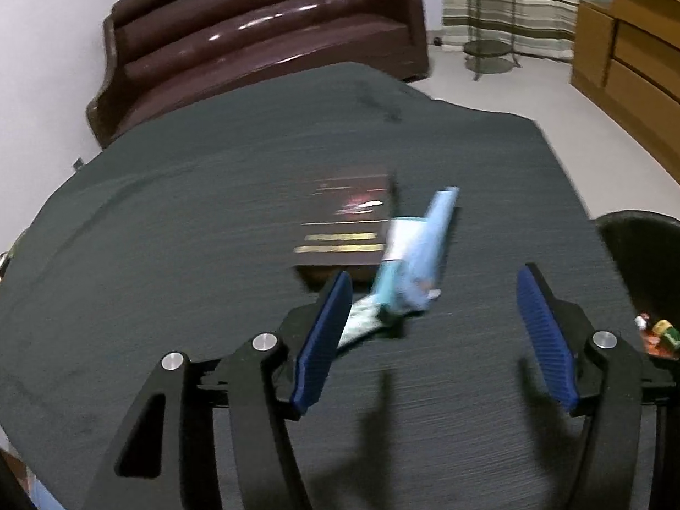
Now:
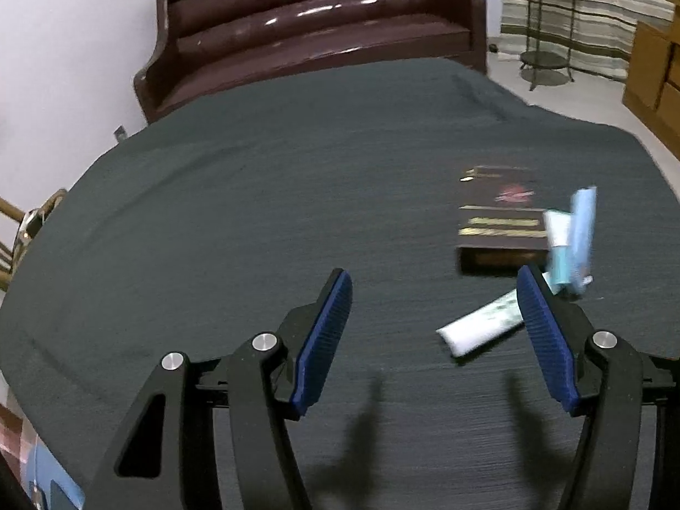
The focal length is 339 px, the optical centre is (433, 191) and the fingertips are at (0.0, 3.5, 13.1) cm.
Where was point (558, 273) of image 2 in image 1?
[383, 290]
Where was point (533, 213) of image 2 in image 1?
[373, 225]
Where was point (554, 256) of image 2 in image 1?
[383, 271]
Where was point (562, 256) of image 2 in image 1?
[391, 272]
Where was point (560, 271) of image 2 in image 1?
[383, 289]
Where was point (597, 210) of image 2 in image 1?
[466, 211]
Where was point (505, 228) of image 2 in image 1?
[339, 244]
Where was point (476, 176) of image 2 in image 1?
[325, 190]
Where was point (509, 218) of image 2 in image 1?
[346, 232]
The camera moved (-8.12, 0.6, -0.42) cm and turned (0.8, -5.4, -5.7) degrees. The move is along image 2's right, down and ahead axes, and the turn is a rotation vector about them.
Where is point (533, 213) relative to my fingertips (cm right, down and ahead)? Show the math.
Match in image 1: (373, 225)
Lens distortion: small
Without the rotation = (373, 225) rotated by (-0.8, 5.4, 5.7) degrees = (402, 225)
Shift in x = 402 - 533 = -131 px
Pixels from centre = 402 - 433 = -31 px
Depth = (focal length * move right - pixels from centre * move ahead) / shift = (339 * (-8.12) - (-31) * (-0.42)) / (-131) = (-2752.68 - 13.02) / (-131) = -2765.7 / (-131) = 21.1 cm
Right of the camera ≈ 6.5 cm
Down from the camera ≈ 1.5 cm
From the fingertips = (right, down, depth) - fingertips = (6.5, 1.5, 21.1) - (0.0, 3.5, 13.1) = (6.5, -2.0, 8.0) cm
If I closed now, would that point be between the fingertips? no
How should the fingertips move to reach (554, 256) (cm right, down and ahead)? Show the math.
Match in image 1: (383, 271)
Lens distortion: small
Without the rotation = (383, 271) rotated by (-0.8, 5.4, 5.7) degrees = (407, 271)
Shift in x = 407 - 554 = -147 px
Pixels from centre = 407 - 433 = -26 px
Depth = (focal length * move right - pixels from centre * move ahead) / shift = (339 * (-8.12) - (-26) * (-0.42)) / (-147) = (-2752.68 - 10.92) / (-147) = -2763.6 / (-147) = 18.8 cm
Right of the camera ≈ 7.1 cm
Down from the camera ≈ 3.8 cm
From the fingertips = (right, down, depth) - fingertips = (7.1, 3.8, 18.8) - (0.0, 3.5, 13.1) = (7.1, 0.3, 5.7) cm
If I closed now, would that point be between the fingertips? no
